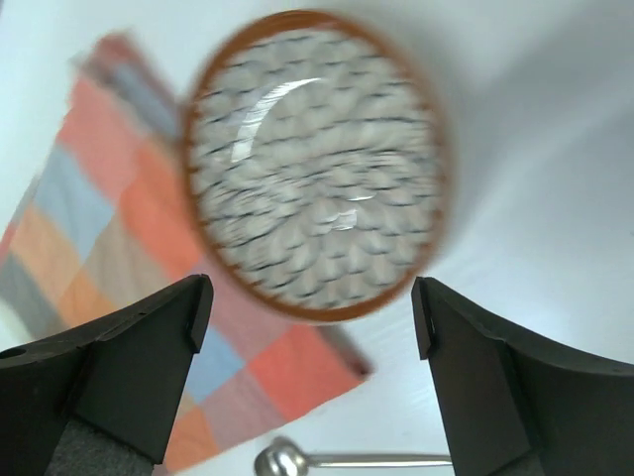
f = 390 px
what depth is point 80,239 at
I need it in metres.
0.431 m.
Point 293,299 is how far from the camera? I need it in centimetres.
29.4 cm.
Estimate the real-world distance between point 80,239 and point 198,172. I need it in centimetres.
22.2 cm.
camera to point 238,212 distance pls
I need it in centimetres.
31.4 cm.
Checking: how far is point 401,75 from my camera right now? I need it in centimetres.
24.3 cm.
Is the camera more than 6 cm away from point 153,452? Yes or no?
Yes.
